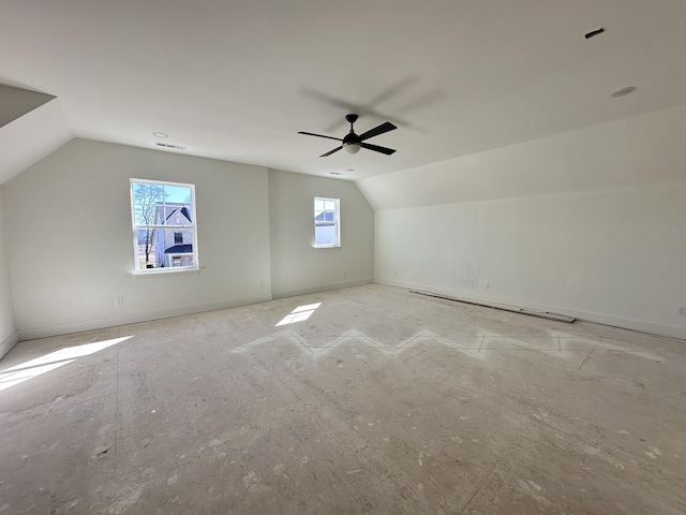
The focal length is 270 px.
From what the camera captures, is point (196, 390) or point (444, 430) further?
point (196, 390)

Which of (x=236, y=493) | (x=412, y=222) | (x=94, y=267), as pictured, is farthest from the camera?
(x=412, y=222)

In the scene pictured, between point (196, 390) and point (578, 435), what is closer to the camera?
point (578, 435)

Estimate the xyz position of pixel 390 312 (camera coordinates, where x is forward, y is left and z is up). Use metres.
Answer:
(4.81, -0.84, -0.97)

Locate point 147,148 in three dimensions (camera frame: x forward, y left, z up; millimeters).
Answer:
(4281, 3063, 1704)

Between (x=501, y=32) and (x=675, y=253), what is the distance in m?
3.99

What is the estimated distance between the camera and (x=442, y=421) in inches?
79.8

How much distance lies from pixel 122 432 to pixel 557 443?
2.98 meters

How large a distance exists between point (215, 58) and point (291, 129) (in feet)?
4.58

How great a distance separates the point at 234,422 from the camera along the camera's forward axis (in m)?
2.04

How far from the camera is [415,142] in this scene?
403 centimetres

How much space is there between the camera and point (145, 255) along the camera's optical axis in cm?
442

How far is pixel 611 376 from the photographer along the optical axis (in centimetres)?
262

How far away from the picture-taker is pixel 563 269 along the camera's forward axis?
4.52 metres

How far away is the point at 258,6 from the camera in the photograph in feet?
5.42

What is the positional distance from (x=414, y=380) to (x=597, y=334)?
9.90ft

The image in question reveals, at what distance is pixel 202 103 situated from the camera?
282 cm

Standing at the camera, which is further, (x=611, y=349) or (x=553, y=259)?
(x=553, y=259)

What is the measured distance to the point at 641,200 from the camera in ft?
12.5

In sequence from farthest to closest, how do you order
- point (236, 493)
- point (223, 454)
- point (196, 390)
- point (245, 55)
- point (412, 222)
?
point (412, 222) → point (196, 390) → point (245, 55) → point (223, 454) → point (236, 493)

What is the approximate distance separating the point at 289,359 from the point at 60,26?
3173 mm

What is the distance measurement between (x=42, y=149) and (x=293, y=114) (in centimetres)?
316

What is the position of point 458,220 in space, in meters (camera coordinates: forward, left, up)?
(5.89, -2.48, 0.80)
